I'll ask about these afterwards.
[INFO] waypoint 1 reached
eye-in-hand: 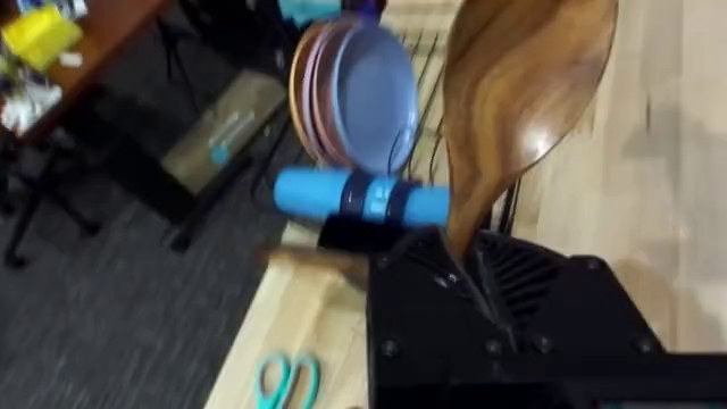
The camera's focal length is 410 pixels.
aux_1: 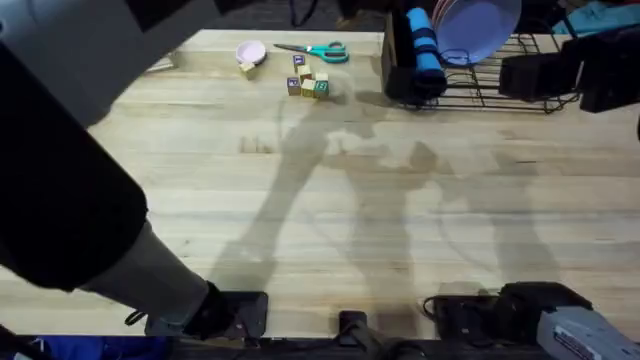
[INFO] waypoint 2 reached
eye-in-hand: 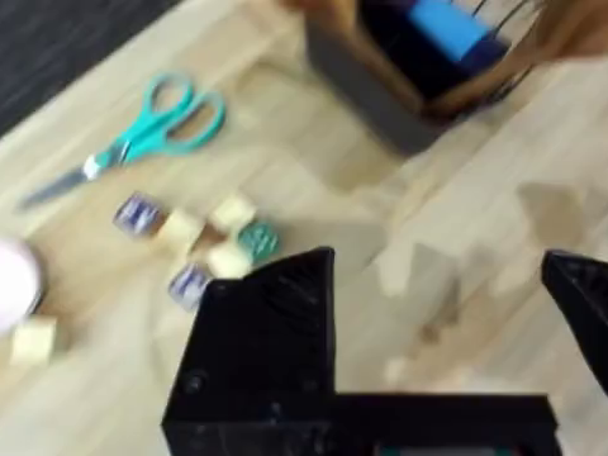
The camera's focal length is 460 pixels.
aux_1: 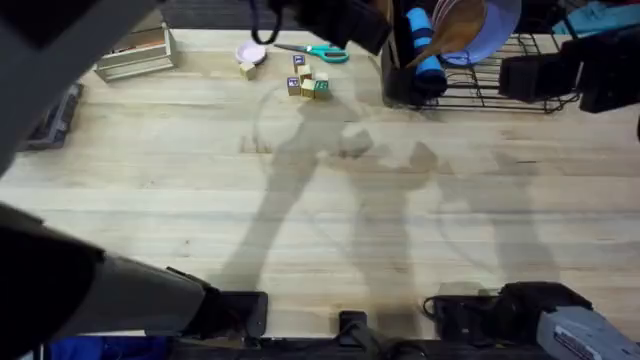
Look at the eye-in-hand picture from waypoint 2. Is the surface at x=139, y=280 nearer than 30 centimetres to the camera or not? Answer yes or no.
no
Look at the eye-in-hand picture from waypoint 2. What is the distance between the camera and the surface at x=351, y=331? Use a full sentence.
The distance between the lens and the surface at x=351, y=331 is 42.3 centimetres.
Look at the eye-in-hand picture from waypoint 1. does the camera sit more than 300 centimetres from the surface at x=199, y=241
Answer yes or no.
no
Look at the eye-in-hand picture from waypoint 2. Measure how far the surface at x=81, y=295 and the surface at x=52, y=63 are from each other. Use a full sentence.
The segment joining the surface at x=81, y=295 and the surface at x=52, y=63 has a length of 128.2 centimetres.
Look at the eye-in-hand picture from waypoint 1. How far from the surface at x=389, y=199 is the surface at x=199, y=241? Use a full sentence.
Between the surface at x=199, y=241 and the surface at x=389, y=199, the distance is 154.0 centimetres.
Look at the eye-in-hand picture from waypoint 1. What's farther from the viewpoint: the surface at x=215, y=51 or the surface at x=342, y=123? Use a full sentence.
Between the surface at x=215, y=51 and the surface at x=342, y=123, the more distant from the lens is the surface at x=215, y=51.
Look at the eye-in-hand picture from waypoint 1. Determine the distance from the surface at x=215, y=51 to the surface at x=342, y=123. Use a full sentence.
The direct distance between the surface at x=215, y=51 and the surface at x=342, y=123 works out to 219.7 centimetres.
